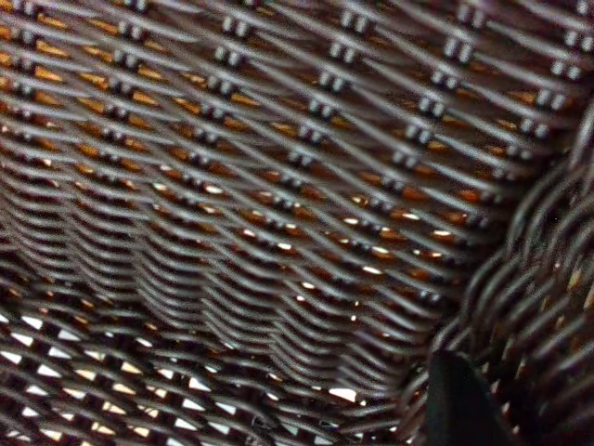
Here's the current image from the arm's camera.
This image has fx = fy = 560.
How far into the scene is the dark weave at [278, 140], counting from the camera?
13.4 centimetres
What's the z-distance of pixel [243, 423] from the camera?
16.6 centimetres
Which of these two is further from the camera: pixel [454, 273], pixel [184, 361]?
pixel [184, 361]
